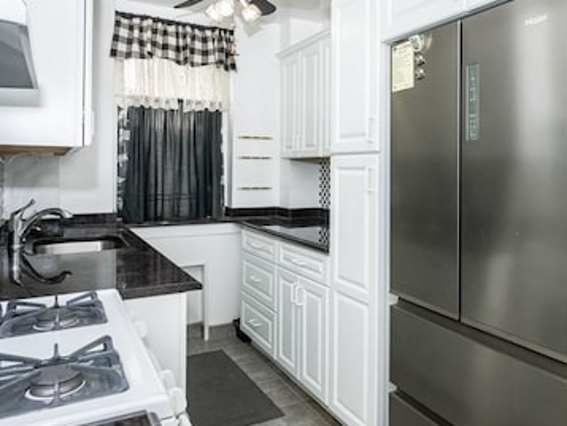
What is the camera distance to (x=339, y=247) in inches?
85.9

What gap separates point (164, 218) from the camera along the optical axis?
11.9ft

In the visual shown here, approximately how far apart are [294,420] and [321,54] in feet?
7.50

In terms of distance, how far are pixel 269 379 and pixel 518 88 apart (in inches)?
90.0

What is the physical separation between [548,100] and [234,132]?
2776 millimetres

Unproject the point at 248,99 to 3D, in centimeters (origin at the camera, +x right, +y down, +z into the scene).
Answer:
(-30, -97, 371)

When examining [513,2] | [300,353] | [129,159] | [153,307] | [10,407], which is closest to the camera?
[10,407]

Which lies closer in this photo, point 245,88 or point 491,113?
point 491,113

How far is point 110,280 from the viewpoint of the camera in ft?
5.32

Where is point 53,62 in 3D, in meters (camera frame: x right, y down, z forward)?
(-0.78, -0.51, 1.45)

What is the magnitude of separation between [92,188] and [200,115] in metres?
1.06

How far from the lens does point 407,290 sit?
1.71 metres

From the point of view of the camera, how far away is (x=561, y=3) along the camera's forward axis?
1138mm

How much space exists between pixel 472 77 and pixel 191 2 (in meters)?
1.83

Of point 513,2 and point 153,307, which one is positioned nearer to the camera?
point 513,2

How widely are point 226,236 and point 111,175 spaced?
101 cm

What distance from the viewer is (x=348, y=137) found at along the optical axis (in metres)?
2.09

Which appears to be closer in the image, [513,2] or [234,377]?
[513,2]

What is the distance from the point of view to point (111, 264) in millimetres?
1901

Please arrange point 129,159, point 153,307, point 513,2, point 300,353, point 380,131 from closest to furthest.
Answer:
point 513,2 → point 153,307 → point 380,131 → point 300,353 → point 129,159

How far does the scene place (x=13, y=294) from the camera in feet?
4.65

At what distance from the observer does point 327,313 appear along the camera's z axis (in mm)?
2321

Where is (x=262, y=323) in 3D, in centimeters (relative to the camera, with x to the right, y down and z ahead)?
(-15, 76, 314)
